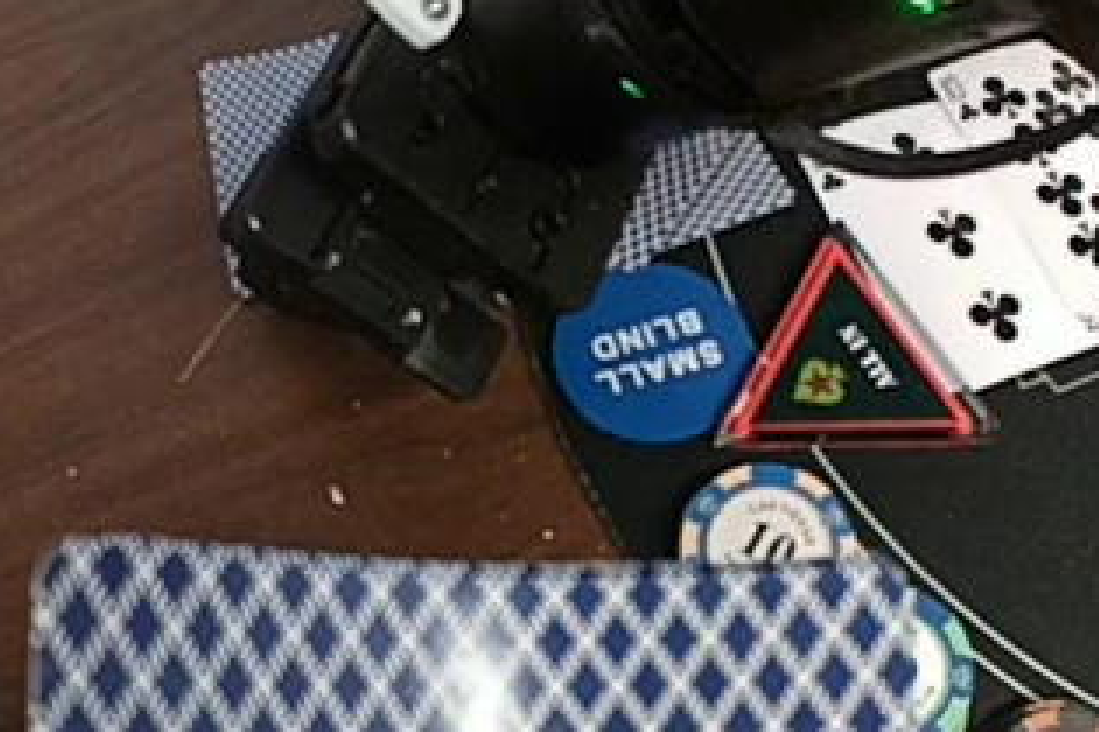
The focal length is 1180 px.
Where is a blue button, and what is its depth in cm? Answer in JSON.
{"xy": [652, 358], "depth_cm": 28.8}
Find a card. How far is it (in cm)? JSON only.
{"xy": [939, 243], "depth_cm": 30.0}
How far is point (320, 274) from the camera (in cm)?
22.8
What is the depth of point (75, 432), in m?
0.293
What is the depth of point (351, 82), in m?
0.213
